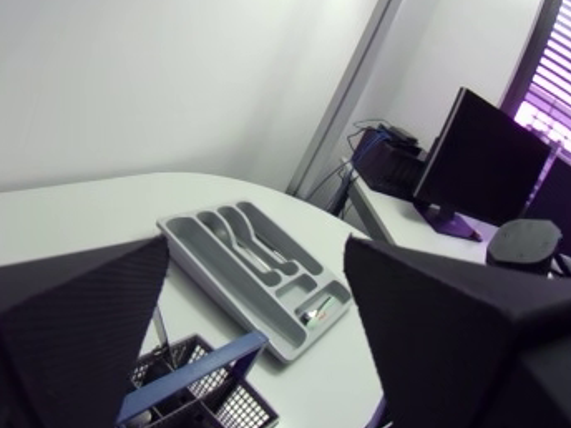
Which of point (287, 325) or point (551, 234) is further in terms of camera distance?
point (287, 325)

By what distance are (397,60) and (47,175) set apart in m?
1.850

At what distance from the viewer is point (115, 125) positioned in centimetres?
76.7

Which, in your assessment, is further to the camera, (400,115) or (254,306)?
(400,115)

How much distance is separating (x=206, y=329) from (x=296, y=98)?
92.4 centimetres

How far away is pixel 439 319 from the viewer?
0.068 meters

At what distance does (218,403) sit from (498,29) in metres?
2.348

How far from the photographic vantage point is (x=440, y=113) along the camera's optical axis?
2106 mm

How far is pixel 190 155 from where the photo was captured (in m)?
1.035

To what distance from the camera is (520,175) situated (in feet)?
4.758

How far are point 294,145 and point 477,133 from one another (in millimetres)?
729

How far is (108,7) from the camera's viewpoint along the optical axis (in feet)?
1.875

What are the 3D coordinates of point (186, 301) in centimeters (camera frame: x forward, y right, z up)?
(63.5, -16.9, -15.7)

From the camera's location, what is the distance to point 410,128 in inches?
87.03

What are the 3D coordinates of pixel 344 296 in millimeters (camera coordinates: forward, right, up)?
(812, 130, -183)

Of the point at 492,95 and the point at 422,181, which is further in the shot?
the point at 492,95

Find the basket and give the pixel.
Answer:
(214, 405)

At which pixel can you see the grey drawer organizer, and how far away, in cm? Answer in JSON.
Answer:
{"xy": [190, 229], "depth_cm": 75.5}

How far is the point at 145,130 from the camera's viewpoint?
84.8cm
